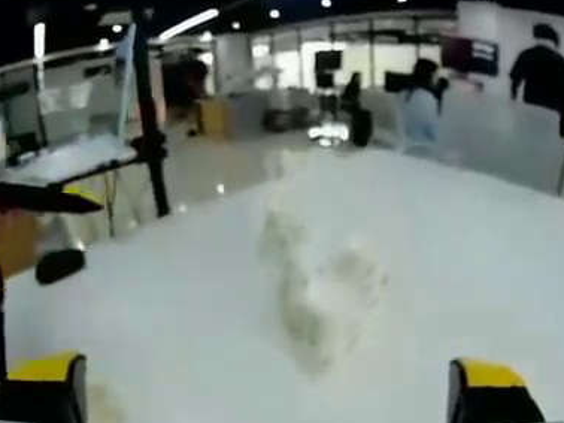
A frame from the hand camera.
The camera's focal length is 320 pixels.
Please tell me the depth of the spot at pixel column 181, row 15 as seen from the camera.
=> 4.56 meters
Depth to the spot at pixel column 346, row 91, please.
=> 4.66 meters
More than 8 meters between the camera and the spot at pixel column 179, row 166?
=> no
Tell me the distance from the camera to the spot at pixel column 191, row 172.
=> 3.54 meters
Which has the larger depth value, the spot at pixel column 364, row 226 or the spot at pixel column 115, row 8?
=> the spot at pixel column 115, row 8
Range to the spot at pixel column 36, row 36?
=> 3.50 meters
What's the straight distance from the spot at pixel column 364, row 226 over to the spot at pixel column 191, row 172?
=> 3.24 meters
